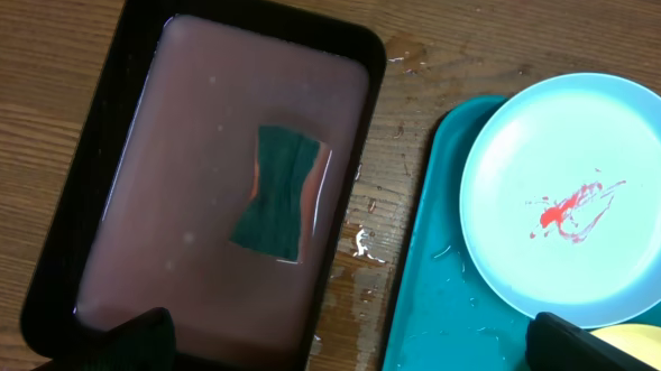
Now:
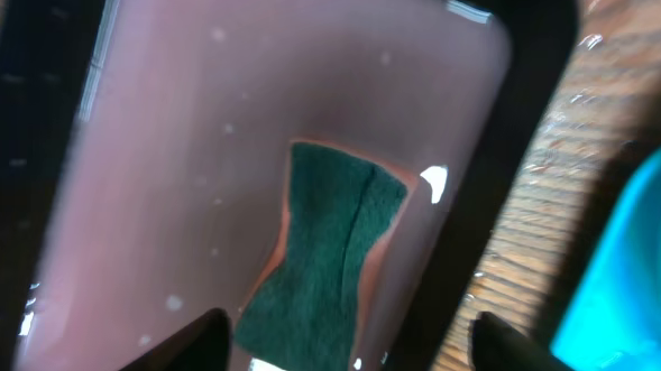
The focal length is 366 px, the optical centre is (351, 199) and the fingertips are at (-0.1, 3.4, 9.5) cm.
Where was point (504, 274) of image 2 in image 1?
[385, 197]
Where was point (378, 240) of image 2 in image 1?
[308, 172]
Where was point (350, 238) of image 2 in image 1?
[293, 171]
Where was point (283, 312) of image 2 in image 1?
[258, 217]
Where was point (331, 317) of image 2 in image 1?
[286, 217]
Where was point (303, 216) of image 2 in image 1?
[266, 163]
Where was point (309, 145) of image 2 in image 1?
[267, 125]
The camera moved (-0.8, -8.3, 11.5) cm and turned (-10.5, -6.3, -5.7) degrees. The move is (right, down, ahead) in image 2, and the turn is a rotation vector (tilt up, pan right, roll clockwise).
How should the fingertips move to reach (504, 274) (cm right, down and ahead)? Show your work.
In image 1: (385, 197)
Lens distortion: small
Corrected for the turn = (385, 197) rotated by (10.5, 6.3, 5.7) degrees = (431, 134)
Parallax in y = 134 − 274 = -140 px
Pixels from centre = 134 − 199 = -65 px
Depth = (focal length × move down − pixels from centre × move ahead) ÷ parallax = (366 × (-8.3) − (-65) × 11.5) ÷ (-140) = (-3037.8 − (-747.5)) ÷ (-140) = -2290.3 ÷ (-140) = 16.4 cm
Right of the camera = (x − centre x) × depth ÷ focal length = (504 − 351) × 16.4 ÷ 366 = 6.9 cm
Down from the camera = (y − centre y) × depth ÷ focal length = (274 − 199) × 16.4 ÷ 366 = 3.4 cm
Offset = (right, down, depth) − fingertips = (6.9, 3.4, 16.4) − (-0.1, 3.4, 9.5) = (7.0, 0.0, 6.9) cm
Would the fingertips close on that exact spot? no
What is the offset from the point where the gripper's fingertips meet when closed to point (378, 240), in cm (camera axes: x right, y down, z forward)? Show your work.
In image 1: (308, 172)
Lens distortion: small
Corrected for the turn = (308, 172) rotated by (10.5, 6.3, 5.7) degrees = (354, 101)
Parallax in y = 101 − 240 = -139 px
Pixels from centre = 101 − 199 = -98 px
Depth = (focal length × move down − pixels from centre × move ahead) ÷ parallax = (366 × (-8.3) − (-98) × 11.5) ÷ (-139) = (-3037.8 − (-1127)) ÷ (-139) = -1910.8 ÷ (-139) = 13.7 cm
Right of the camera = (x − centre x) × depth ÷ focal length = (378 − 351) × 13.7 ÷ 366 = 1.0 cm
Down from the camera = (y − centre y) × depth ÷ focal length = (240 − 199) × 13.7 ÷ 366 = 1.5 cm
Offset = (right, down, depth) − fingertips = (1.0, 1.5, 13.7) − (-0.1, 3.4, 9.5) = (1.1, -1.9, 4.2) cm
Would the fingertips close on that exact spot? no
